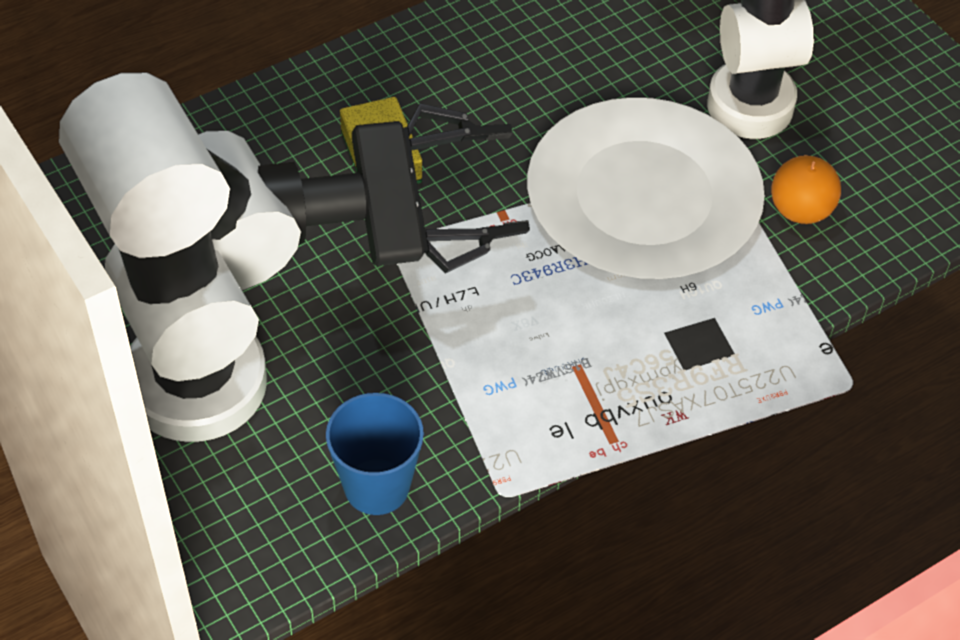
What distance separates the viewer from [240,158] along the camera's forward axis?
162.1 centimetres

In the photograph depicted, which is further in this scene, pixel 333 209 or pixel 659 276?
pixel 659 276

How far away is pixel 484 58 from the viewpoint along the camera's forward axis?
1970 millimetres

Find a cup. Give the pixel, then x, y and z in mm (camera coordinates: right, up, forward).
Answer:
(374, 448), at (-100, -122, 1638)

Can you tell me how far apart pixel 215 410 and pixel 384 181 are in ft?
0.89

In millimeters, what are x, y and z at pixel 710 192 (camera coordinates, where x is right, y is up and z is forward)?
(247, 137, 1854)

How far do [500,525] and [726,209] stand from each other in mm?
807

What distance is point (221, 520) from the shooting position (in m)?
1.61

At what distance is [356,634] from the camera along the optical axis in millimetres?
2381

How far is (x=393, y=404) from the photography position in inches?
62.53

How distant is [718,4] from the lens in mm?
2032

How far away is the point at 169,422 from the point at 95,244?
262 mm

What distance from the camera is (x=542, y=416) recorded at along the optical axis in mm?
1686

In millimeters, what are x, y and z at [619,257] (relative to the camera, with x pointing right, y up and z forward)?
(144, 65, 1789)

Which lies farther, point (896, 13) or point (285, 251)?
point (896, 13)

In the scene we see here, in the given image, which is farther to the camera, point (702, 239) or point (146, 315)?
point (702, 239)

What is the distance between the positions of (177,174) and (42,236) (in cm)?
28.9

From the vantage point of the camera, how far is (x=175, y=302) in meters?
1.52
